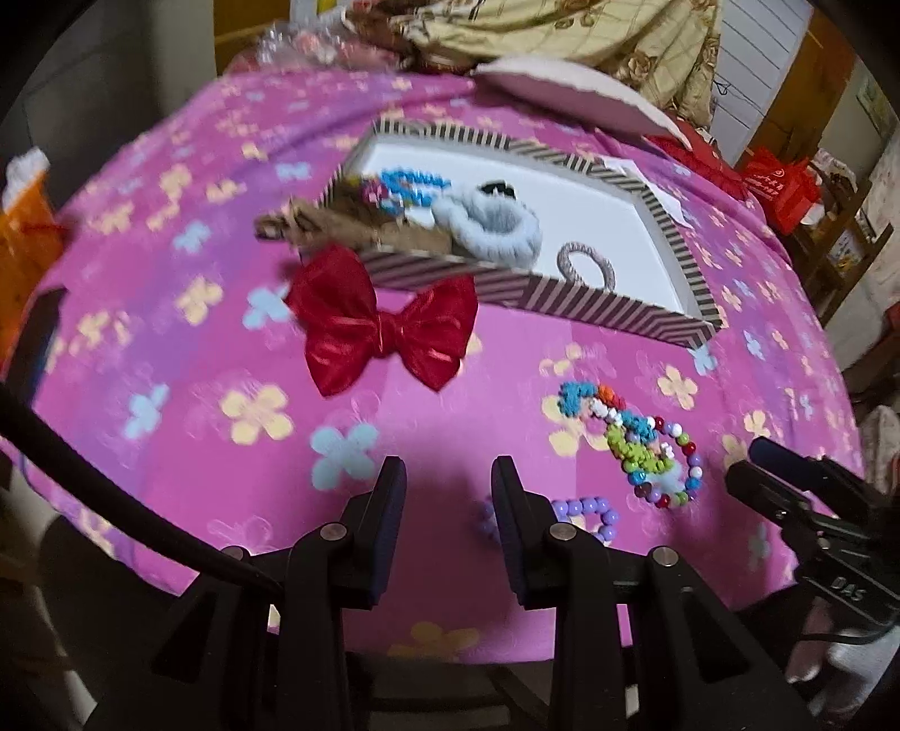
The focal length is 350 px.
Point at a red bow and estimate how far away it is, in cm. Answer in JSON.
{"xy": [332, 293], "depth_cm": 17.8}
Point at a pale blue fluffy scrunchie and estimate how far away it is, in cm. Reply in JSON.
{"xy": [495, 226], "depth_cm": 22.6}
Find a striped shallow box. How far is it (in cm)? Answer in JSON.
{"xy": [395, 270], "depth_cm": 20.6}
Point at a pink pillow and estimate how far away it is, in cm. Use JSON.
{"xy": [607, 112], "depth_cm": 44.5}
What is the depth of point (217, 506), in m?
0.143
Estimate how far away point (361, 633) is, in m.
0.129
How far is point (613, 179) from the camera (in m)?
0.334
